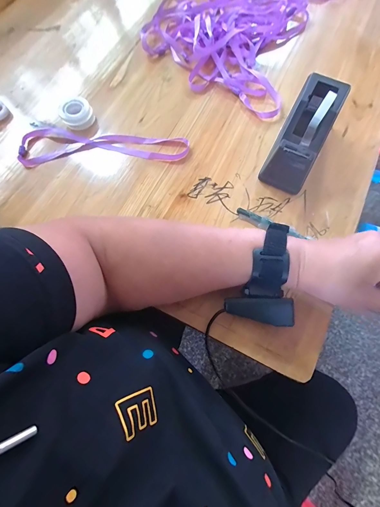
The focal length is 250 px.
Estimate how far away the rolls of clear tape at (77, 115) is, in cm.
39.0
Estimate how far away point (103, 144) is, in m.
0.376
